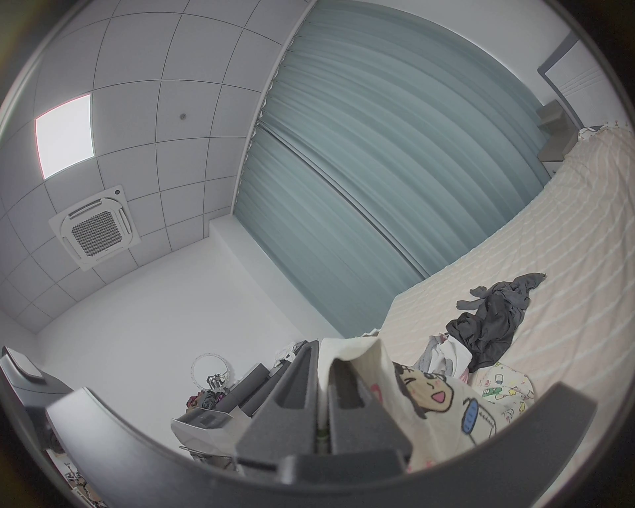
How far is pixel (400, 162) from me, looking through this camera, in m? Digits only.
1.15
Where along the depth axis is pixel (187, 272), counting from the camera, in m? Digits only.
2.28
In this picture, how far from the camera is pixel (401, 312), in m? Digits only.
1.13
